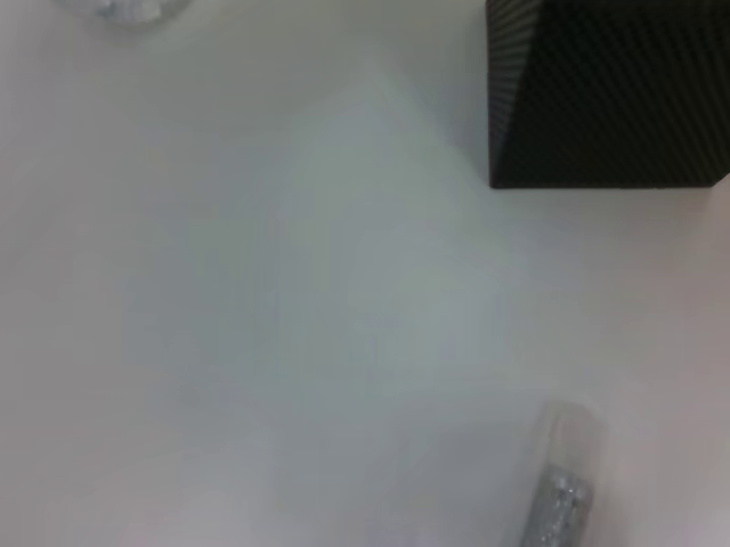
The distance from the camera to the surface at (675, 401) comes out to 209mm.
The surface at (126, 459) has a depth from the camera of 215mm.
The surface at (691, 119) has a depth from the camera of 178mm.
The estimated depth of the surface at (112, 508) from the camera is 212mm.
The surface at (544, 382) has a depth from the camera of 213mm.
From the look of it, the surface at (595, 303) is 217mm from the camera.
Measured point to point, the surface at (691, 119) and the surface at (544, 382) are 86mm apart.
